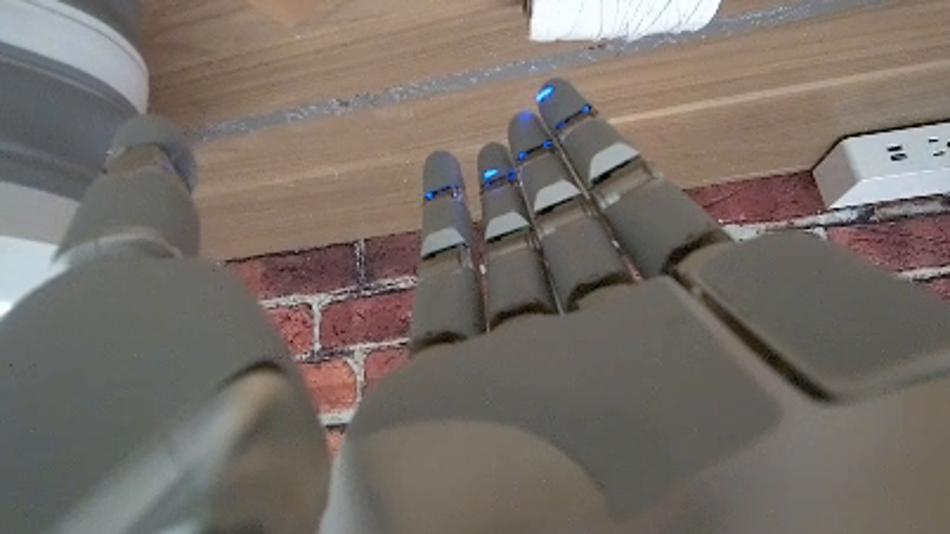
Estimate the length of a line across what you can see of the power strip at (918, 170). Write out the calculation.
Physical span ≈ 6.3 cm
Opposite edges: (912, 129), (922, 194)
Span in the image = sqrt((922 - 912)^2 + (194 - 129)^2) = 66 px
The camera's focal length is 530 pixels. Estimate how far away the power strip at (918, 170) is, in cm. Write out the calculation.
Distance = focal length * physical span / span in the image = 530 * 6.3 / 66 = 50.6 cm
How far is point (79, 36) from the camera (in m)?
0.210
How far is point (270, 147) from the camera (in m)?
0.460
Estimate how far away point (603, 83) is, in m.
0.418
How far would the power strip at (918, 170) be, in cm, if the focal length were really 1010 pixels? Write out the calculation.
Distance = focal length * physical span / span in the image = 1010 * 6.3 / 66 = 96.4 cm
